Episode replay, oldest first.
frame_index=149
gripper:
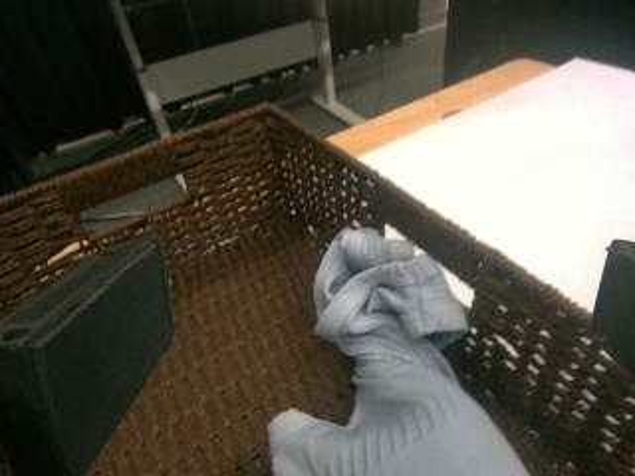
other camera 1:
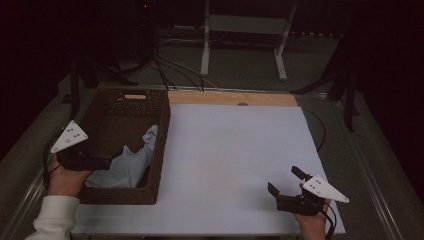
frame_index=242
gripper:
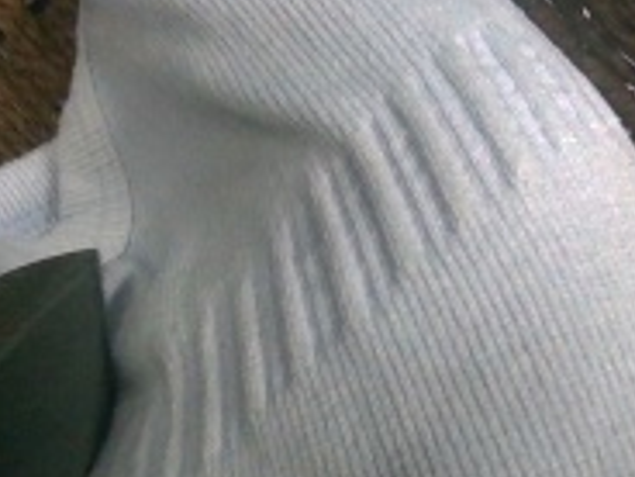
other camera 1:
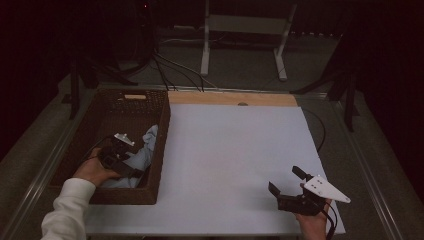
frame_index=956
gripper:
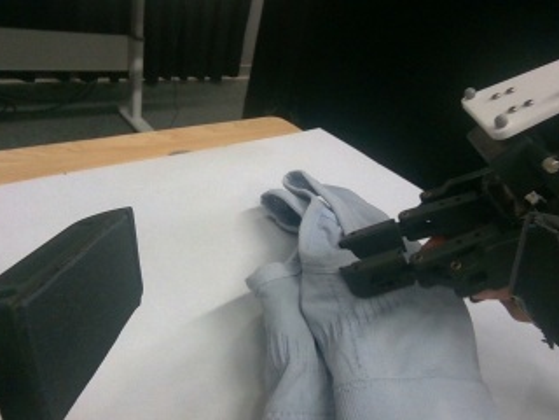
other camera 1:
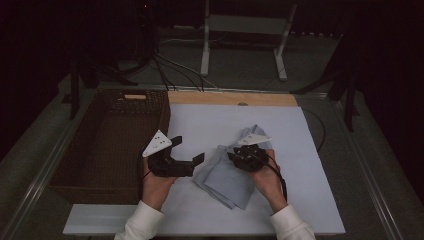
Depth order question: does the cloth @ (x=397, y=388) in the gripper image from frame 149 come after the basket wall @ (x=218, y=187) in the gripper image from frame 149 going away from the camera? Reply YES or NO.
NO.

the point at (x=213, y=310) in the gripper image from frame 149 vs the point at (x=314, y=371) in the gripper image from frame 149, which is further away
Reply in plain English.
Between the point at (x=314, y=371) in the gripper image from frame 149 and the point at (x=213, y=310) in the gripper image from frame 149, the one that lies farther from the camera is the point at (x=213, y=310) in the gripper image from frame 149.

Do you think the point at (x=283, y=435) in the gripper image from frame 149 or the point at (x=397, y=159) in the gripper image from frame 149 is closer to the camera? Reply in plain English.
Measured from the camera, the closer of the point at (x=283, y=435) in the gripper image from frame 149 and the point at (x=397, y=159) in the gripper image from frame 149 is the point at (x=283, y=435) in the gripper image from frame 149.

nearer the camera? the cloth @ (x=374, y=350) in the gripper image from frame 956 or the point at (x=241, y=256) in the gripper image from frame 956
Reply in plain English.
Comparing the cloth @ (x=374, y=350) in the gripper image from frame 956 and the point at (x=241, y=256) in the gripper image from frame 956, the smaller distance from the camera belongs to the cloth @ (x=374, y=350) in the gripper image from frame 956.

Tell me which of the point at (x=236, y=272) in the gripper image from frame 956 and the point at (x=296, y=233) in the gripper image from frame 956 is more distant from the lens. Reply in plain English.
Measured from the camera, the farther of the point at (x=236, y=272) in the gripper image from frame 956 and the point at (x=296, y=233) in the gripper image from frame 956 is the point at (x=296, y=233) in the gripper image from frame 956.

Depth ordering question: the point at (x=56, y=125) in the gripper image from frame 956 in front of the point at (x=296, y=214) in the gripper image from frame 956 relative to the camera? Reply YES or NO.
NO.

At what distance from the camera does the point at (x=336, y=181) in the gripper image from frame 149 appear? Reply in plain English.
The depth at the point at (x=336, y=181) in the gripper image from frame 149 is 31.1 centimetres.

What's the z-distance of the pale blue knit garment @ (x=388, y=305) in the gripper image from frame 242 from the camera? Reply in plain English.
The depth at the pale blue knit garment @ (x=388, y=305) in the gripper image from frame 242 is 7.6 centimetres.

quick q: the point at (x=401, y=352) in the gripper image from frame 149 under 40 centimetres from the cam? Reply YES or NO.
YES.

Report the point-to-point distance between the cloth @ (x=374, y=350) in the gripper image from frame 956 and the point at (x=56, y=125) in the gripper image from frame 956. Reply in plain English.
A straight line from the cloth @ (x=374, y=350) in the gripper image from frame 956 to the point at (x=56, y=125) in the gripper image from frame 956 would be 184.1 centimetres long.

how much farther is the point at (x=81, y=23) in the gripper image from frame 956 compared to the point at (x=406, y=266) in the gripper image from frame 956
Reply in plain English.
The depth of the point at (x=81, y=23) in the gripper image from frame 956 exceeds that of the point at (x=406, y=266) in the gripper image from frame 956 by 144.3 centimetres.

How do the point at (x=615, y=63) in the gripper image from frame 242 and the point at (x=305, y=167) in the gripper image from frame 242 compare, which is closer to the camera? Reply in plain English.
Looking at the point at (x=615, y=63) in the gripper image from frame 242 and the point at (x=305, y=167) in the gripper image from frame 242, what sits nearer the lens is the point at (x=305, y=167) in the gripper image from frame 242.

